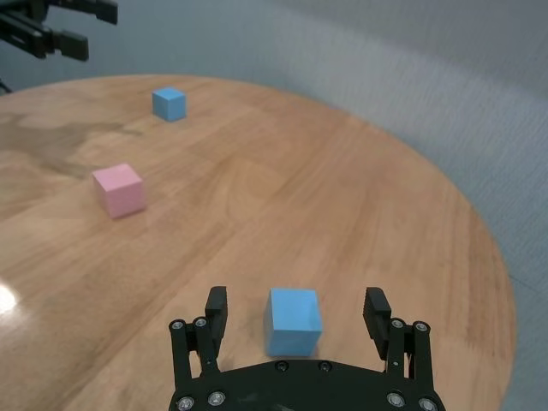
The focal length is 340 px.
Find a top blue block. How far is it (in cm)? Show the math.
Location: (295, 307)
Edges: (272, 310), (318, 310)
Size in the image = 318 − 272 = 46 px
Physical size ≈ 2.9 cm
Depth = focal length × physical size / size in the image = 340 × 2.9 / 46 = 21.4 cm
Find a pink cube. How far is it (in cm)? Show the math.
Location: (118, 186)
Edges: (114, 166), (126, 214)
Size in the image = √((126 − 114)² + (214 − 166)²) = 49 px
Physical size ≈ 4.2 cm
Depth = focal length × physical size / size in the image = 340 × 4.2 / 49 = 29.1 cm
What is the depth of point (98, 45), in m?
1.029
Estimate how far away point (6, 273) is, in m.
0.227
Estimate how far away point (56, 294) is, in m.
0.222
